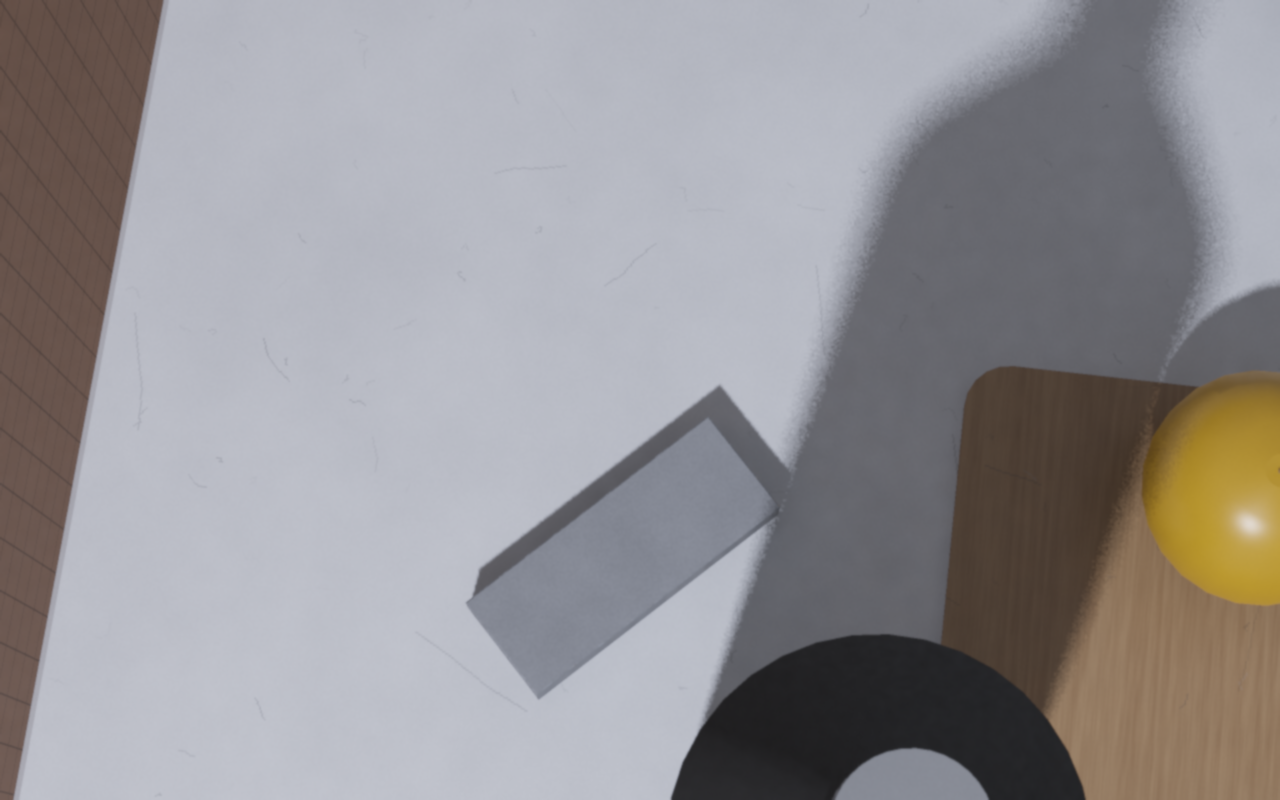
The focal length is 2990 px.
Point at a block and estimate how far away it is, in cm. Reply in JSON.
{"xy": [623, 557], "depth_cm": 84.4}
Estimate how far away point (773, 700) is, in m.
0.61
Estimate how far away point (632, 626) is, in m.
0.85
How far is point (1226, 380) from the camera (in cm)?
82.6
